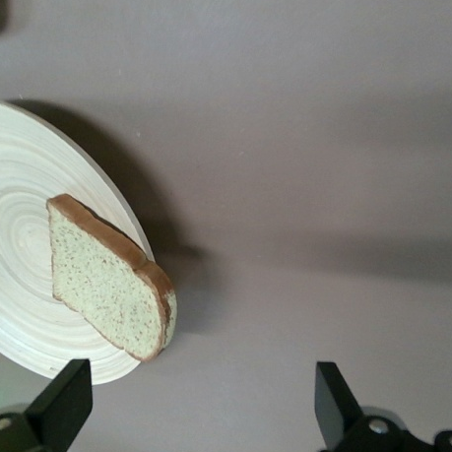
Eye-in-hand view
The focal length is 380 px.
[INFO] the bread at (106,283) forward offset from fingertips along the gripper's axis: 6 inches
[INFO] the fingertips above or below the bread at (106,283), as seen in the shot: below
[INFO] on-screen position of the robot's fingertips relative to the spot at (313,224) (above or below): below
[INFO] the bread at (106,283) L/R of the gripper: left
